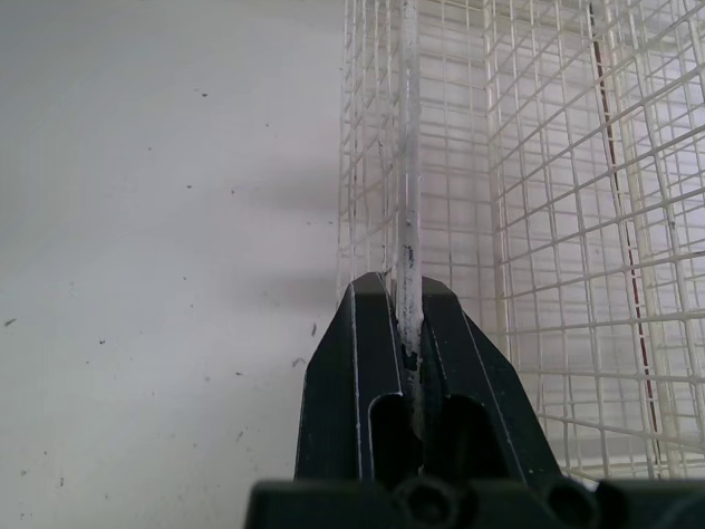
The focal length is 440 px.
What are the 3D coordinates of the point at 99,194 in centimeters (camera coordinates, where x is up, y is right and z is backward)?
(2.7, -9.9, -16.9)

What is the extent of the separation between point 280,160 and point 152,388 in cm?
10.4

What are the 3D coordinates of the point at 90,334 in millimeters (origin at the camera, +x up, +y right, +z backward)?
(-25, -95, -157)

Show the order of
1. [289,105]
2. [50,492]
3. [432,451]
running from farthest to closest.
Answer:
[289,105] > [50,492] > [432,451]

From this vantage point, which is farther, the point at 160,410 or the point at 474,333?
the point at 160,410

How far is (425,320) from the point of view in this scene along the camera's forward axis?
0.07 meters

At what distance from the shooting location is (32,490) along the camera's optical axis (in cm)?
14.2

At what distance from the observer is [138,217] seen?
0.17 meters

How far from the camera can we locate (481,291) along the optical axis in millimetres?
193

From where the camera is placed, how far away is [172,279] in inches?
6.57

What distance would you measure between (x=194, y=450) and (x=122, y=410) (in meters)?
0.03

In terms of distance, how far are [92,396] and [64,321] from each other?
29 mm

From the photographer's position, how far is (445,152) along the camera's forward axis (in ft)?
0.69

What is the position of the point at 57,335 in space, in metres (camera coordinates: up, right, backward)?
(-0.025, -0.106, -0.154)

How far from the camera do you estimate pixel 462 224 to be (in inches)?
7.93

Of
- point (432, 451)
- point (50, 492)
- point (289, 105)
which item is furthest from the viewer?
point (289, 105)

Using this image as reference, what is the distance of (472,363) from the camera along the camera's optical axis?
6.6 cm

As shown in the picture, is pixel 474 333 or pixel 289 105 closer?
pixel 474 333

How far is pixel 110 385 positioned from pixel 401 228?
13.3 cm

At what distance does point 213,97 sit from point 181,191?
0.152 feet

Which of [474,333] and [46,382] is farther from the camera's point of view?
[46,382]

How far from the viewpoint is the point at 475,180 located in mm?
208

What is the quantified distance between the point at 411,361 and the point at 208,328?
0.11 metres
